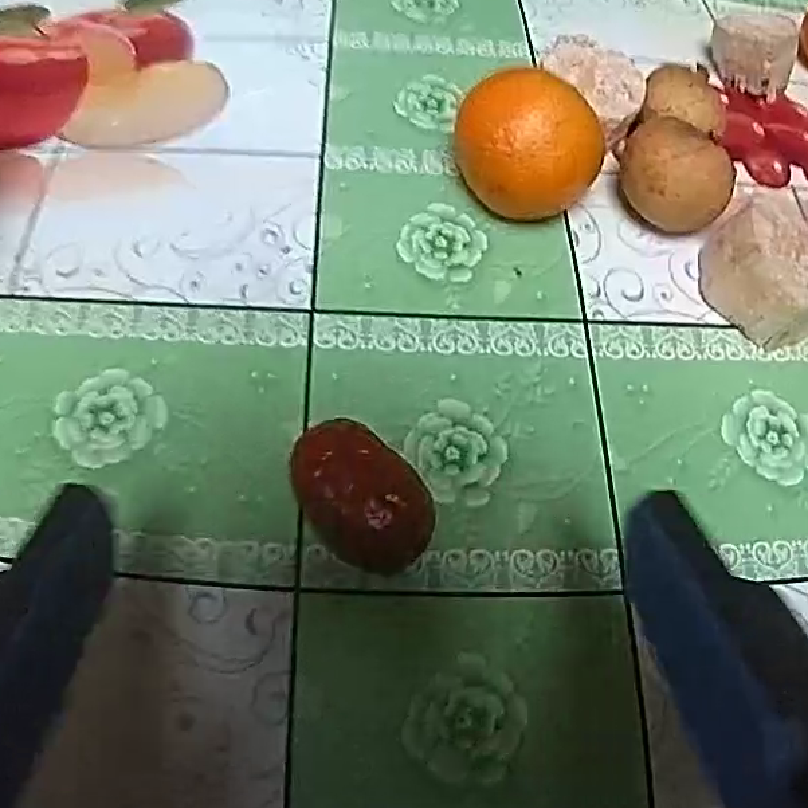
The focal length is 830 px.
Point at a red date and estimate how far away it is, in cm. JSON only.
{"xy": [365, 502], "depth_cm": 13.1}
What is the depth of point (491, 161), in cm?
17.4
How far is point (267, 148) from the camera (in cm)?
20.1
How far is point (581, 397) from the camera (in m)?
0.162
